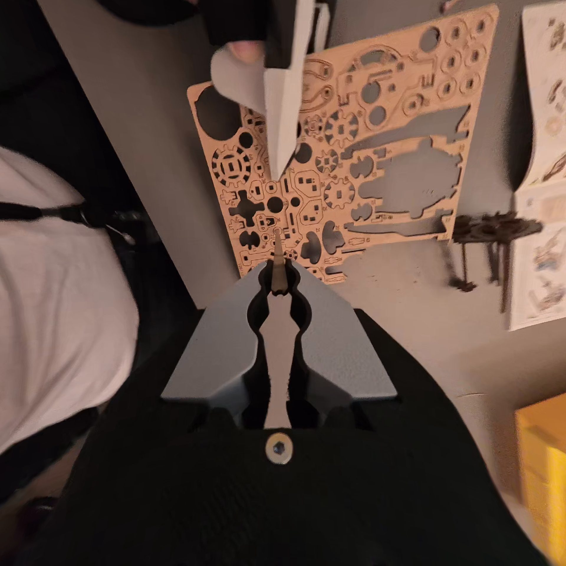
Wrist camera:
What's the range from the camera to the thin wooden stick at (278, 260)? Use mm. 141 mm
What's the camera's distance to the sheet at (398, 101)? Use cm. 15 cm
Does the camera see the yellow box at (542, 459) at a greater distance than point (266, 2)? Yes
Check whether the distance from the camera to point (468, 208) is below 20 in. Yes
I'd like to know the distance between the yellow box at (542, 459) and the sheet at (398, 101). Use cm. 40 cm
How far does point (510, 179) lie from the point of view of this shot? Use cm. 23 cm
